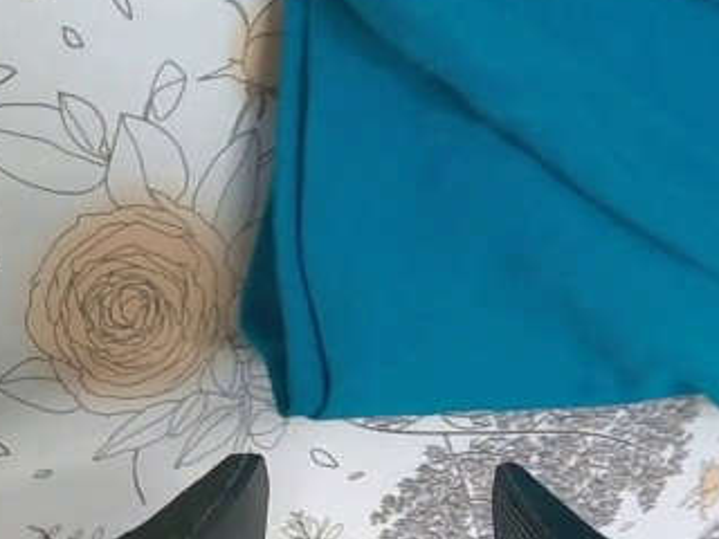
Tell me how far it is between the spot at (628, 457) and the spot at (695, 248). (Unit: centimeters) 6.7 centimeters
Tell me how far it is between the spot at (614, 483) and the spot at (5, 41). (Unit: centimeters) 20.4 centimeters
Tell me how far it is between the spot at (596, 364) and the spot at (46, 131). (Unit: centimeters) 15.0 centimeters
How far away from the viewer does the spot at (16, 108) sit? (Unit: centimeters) 14.8 centimeters
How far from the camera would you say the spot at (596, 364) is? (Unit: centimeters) 23.4 centimeters
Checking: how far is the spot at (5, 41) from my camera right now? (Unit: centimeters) 14.5 centimeters
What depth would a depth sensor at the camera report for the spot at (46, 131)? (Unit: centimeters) 15.2 centimeters
